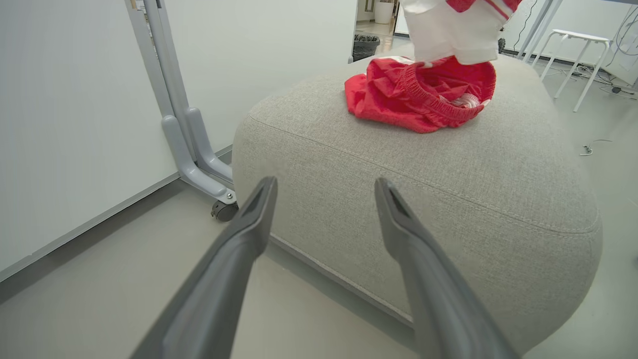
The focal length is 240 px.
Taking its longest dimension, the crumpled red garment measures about 21.4 cm.
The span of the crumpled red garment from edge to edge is 9.1 cm.
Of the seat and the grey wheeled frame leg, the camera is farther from the grey wheeled frame leg.
